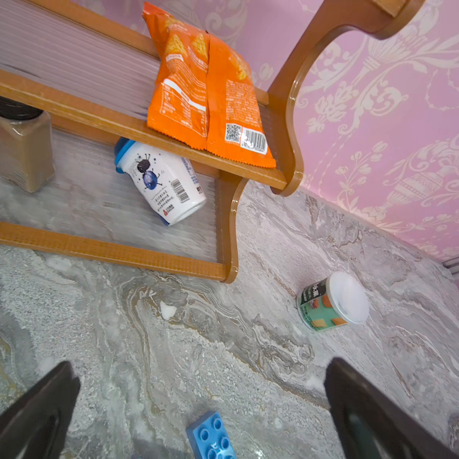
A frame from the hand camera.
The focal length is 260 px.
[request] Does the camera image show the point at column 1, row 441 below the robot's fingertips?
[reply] yes
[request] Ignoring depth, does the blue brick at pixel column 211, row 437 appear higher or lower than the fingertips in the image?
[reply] lower
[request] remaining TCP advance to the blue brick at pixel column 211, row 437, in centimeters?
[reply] roughly 7.2 centimeters
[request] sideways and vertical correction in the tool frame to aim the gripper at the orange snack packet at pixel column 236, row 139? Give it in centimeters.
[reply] right 3.2 centimeters; up 4.7 centimeters
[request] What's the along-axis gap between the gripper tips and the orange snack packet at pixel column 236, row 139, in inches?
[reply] roughly 7.3 inches
